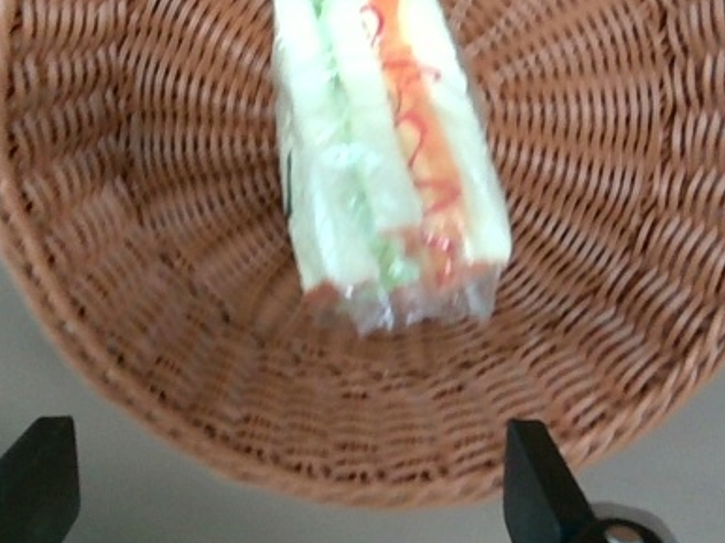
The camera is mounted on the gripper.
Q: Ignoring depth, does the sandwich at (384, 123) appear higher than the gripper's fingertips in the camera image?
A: yes
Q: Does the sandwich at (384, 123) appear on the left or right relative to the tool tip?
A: right
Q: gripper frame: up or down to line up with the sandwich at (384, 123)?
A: up
